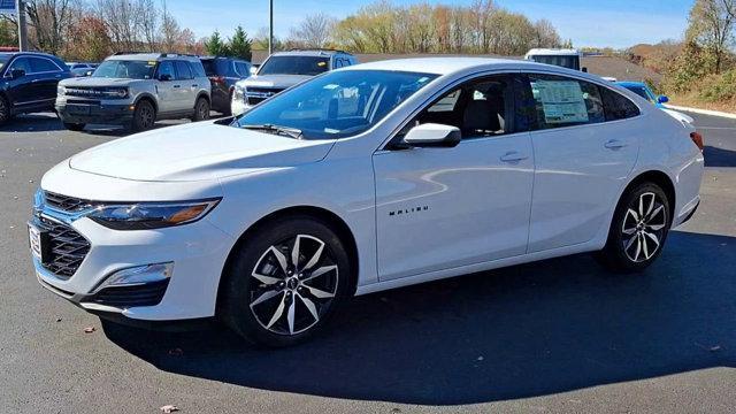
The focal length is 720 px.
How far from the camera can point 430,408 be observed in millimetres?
3658

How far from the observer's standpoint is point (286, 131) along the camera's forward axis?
15.5 ft

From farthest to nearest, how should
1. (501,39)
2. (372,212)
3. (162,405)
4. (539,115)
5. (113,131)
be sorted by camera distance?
(501,39) → (113,131) → (539,115) → (372,212) → (162,405)

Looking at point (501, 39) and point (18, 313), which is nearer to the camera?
point (18, 313)

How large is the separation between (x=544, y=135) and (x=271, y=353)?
251 centimetres

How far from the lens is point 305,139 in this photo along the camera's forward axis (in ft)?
14.8

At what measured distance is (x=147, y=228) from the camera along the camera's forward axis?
3.80m

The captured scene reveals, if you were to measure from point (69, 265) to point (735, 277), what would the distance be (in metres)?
5.14

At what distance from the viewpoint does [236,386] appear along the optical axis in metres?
3.84

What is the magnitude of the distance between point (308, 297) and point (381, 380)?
2.30 ft

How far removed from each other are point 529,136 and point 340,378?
2.28 m

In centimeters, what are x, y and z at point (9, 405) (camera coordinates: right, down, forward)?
(-178, 99, 358)

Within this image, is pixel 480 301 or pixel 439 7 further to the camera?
pixel 439 7

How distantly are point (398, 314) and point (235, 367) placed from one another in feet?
4.36

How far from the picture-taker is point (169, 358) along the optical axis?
4.17 metres

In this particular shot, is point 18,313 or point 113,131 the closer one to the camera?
point 18,313

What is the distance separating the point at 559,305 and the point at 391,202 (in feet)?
5.50

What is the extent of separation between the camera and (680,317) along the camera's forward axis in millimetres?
5047

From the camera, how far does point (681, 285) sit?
579cm

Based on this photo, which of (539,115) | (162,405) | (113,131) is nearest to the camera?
(162,405)

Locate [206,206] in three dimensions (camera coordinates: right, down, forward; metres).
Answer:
(-0.87, 0.00, 3.87)

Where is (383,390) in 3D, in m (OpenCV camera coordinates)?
(0.08, 0.98, 3.85)

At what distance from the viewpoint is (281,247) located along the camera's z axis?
4.15 metres
